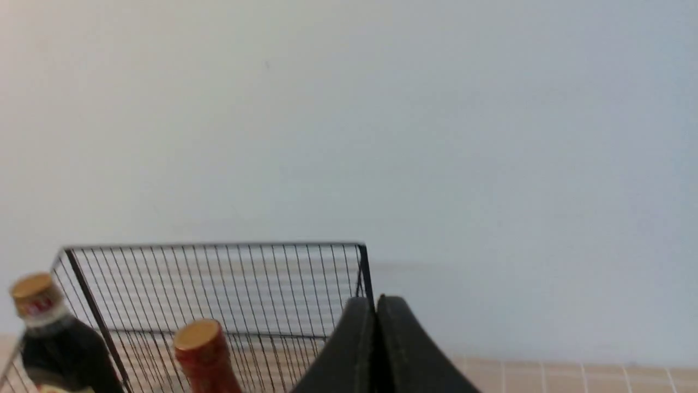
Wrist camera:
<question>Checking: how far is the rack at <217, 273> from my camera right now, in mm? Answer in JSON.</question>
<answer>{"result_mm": 662}</answer>
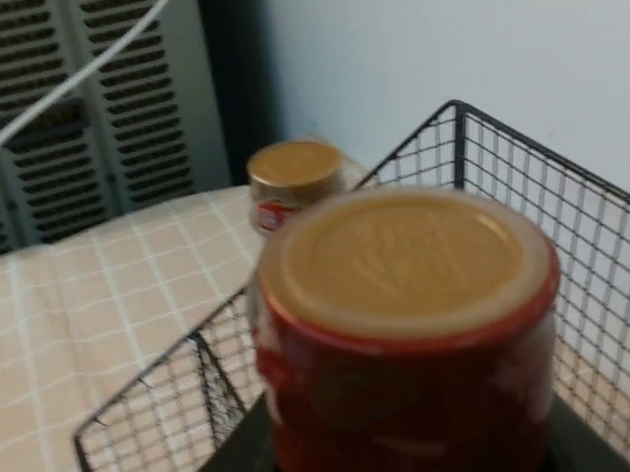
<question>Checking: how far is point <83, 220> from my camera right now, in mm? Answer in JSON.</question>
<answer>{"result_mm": 982}</answer>
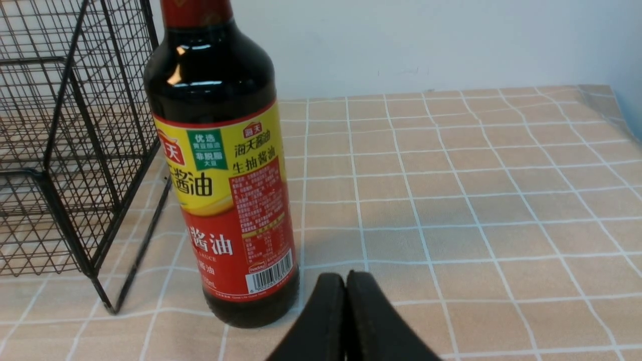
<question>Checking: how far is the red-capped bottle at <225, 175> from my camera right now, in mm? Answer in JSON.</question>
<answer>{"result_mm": 215}</answer>
